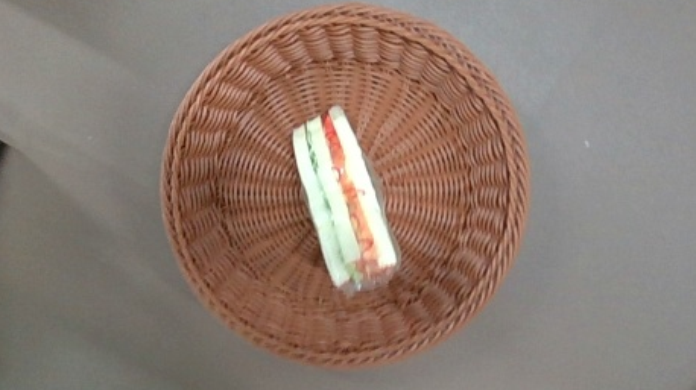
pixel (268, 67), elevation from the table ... 3 cm
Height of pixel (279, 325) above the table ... 4 cm
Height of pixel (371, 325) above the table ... 3 cm
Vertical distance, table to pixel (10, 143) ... 0 cm
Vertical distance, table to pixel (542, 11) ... 0 cm
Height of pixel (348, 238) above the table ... 12 cm
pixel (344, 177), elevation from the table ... 8 cm
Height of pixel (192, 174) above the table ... 4 cm
